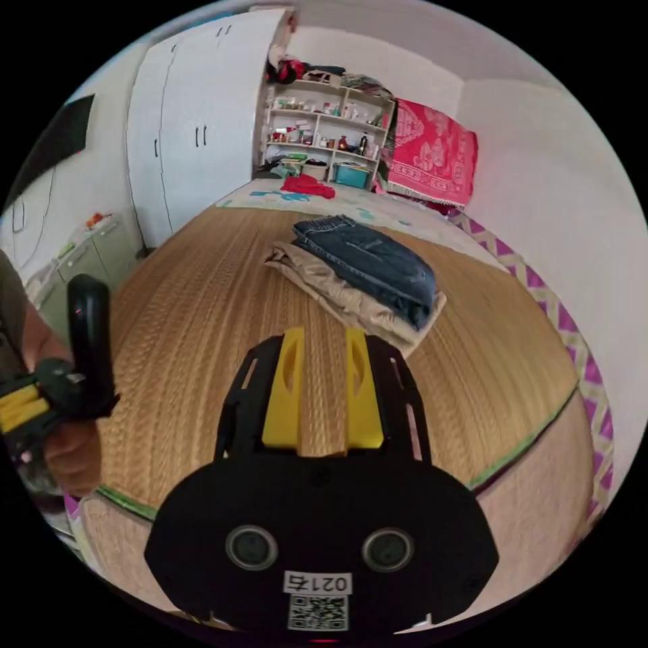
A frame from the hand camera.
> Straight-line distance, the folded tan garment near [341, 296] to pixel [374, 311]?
about 118 mm
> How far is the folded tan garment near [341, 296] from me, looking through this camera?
about 610 mm
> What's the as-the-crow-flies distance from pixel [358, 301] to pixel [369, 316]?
about 60 mm
